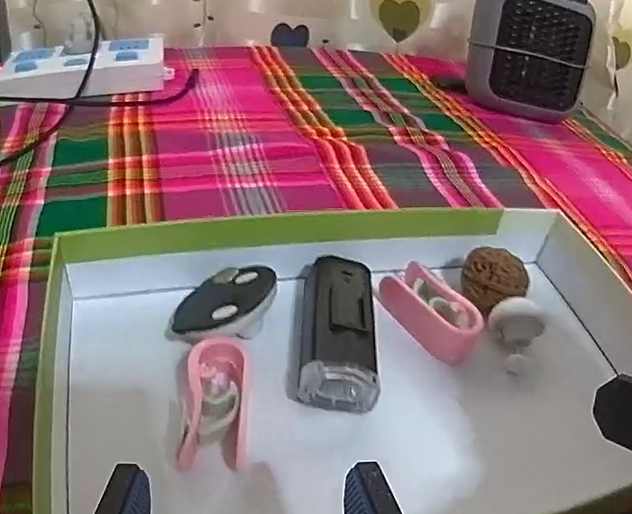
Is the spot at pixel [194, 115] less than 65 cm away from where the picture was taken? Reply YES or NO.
YES
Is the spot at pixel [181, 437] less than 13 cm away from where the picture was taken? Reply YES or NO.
NO
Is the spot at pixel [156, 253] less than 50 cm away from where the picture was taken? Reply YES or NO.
YES
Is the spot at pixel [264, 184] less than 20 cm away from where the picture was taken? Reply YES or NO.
NO
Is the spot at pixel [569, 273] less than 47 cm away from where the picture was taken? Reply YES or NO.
YES
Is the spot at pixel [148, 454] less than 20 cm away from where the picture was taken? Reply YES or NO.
YES
